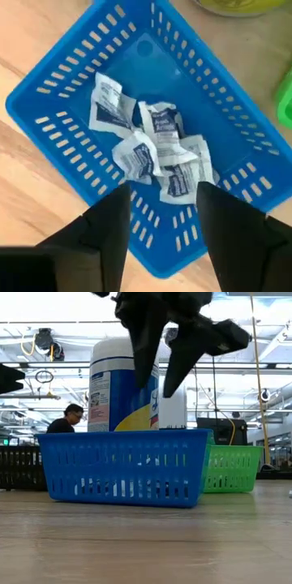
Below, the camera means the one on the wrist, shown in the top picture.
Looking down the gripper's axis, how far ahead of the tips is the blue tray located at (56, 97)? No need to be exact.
9 centimetres
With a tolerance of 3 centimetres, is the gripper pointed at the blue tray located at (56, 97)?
no
